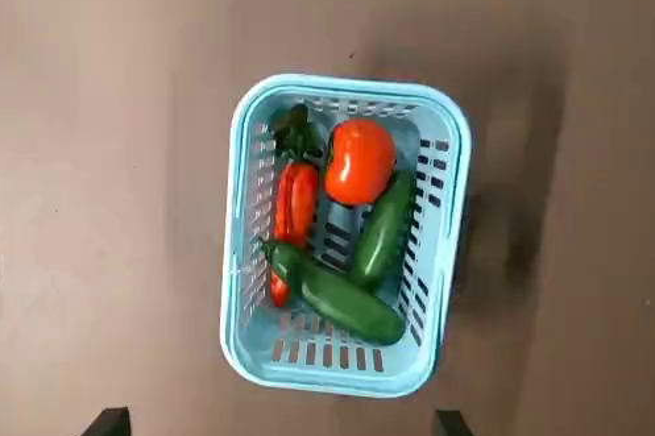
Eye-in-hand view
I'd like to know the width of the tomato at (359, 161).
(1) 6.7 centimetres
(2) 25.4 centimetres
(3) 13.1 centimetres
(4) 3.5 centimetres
(1) 6.7 centimetres
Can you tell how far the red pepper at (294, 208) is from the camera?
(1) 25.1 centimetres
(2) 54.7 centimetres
(2) 54.7 centimetres
